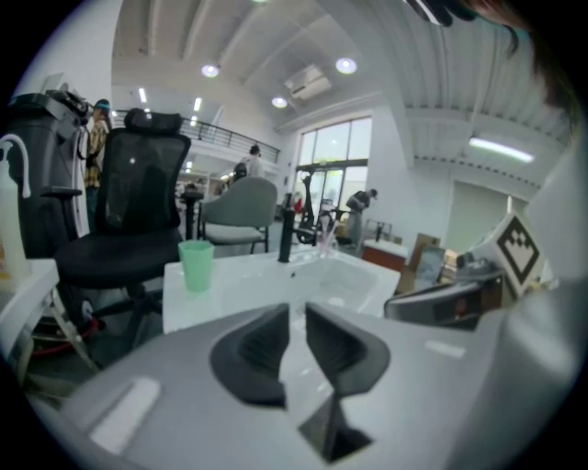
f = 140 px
Q1. Point to the green cup. Write not visible for anything that's not in the picture.
A1. (195, 265)

